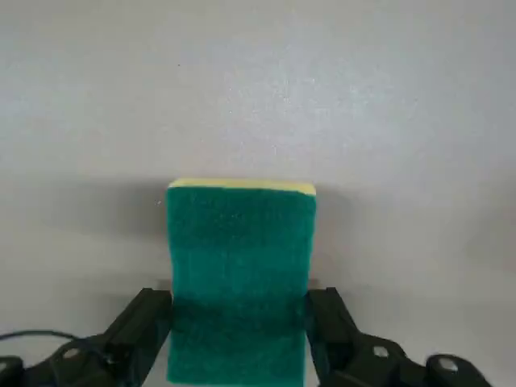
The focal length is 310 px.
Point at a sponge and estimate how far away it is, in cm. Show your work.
Pixel: (240, 234)
Edge pixels: (173, 281), (307, 284)
Apparent span = √((307 − 173)² + (284 − 281)²) = 134 px
True span ≈ 6.2 cm
Distance from the camera = focal length × true span / apparent span = 310 × 6.2 / 134 = 14.3 cm
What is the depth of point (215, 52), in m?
0.158
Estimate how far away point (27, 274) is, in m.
0.172
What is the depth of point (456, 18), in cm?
15.5
